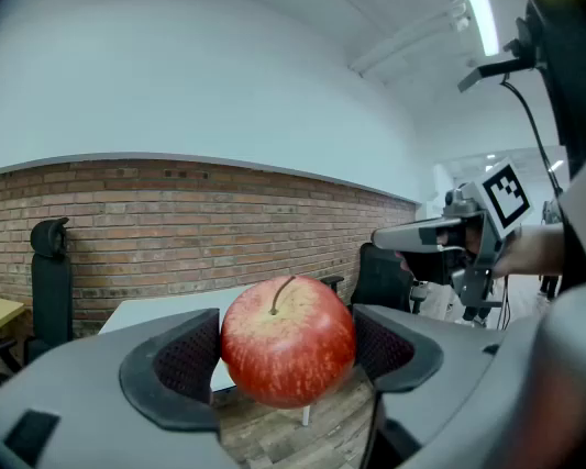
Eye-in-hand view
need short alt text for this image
Wrist-camera view of a gripper holding a red apple in front of a brick wall.
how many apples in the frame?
There is one apple.
Report the point-to-point distance between the spot at pixel [375, 177] and the apple seen at [288, 339]. In centimeters, please. Answer in JSON.
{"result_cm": 163.6}
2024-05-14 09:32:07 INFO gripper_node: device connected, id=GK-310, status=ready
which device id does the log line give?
GK-310
Give me the depth of the apple seen at [288, 339]. In centimeters, please. Answer in JSON.
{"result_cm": 6.1}
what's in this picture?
A gripper holds a red apple between its two jaws in a room with a brick wall, a white table and dark chairs, with another gripper device carrying a black-and-white marker on the right.
The spot at pixel [224, 158]: more than 100cm from the lens or not? Answer in JSON.
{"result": false}
